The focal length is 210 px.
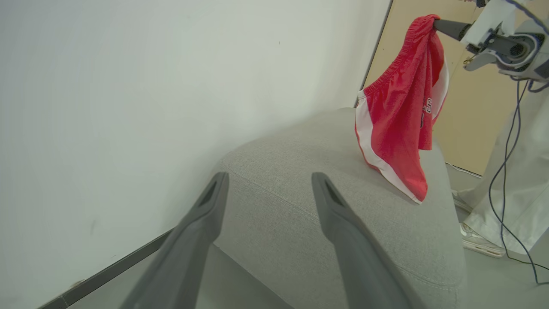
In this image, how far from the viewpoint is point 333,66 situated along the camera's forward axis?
1091mm

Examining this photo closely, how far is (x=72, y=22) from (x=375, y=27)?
1.69 metres

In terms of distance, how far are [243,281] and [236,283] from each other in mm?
18

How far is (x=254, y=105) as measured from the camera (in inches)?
27.61

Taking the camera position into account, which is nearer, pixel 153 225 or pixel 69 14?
pixel 69 14

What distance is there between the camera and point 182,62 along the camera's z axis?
436 mm

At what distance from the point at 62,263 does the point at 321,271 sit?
1.717 ft

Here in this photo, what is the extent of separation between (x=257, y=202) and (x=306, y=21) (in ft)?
2.23

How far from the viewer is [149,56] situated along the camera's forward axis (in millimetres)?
380

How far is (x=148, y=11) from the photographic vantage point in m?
0.35

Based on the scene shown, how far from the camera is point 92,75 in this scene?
0.32 meters

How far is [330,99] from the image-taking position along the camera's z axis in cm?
125.3

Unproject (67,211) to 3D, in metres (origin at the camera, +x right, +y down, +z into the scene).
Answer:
(-0.388, 0.092, 0.377)

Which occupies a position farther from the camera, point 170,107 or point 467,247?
point 467,247

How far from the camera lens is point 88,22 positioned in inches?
11.43

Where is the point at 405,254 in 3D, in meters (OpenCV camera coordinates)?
(0.208, 0.144, 0.323)

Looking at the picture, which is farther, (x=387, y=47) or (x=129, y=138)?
(x=387, y=47)

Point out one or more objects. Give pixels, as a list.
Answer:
- red shorts [399,129]
